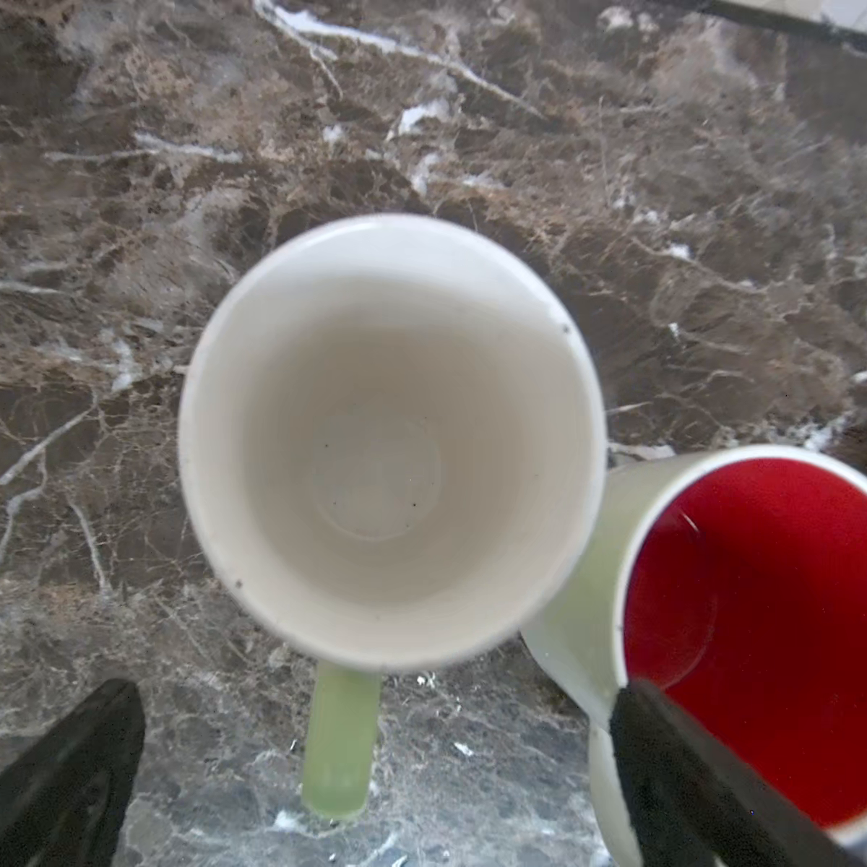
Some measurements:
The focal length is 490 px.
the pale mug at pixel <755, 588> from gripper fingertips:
14.9 centimetres.
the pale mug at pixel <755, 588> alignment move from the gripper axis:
Right: 13.1 centimetres and down: 3.0 centimetres.
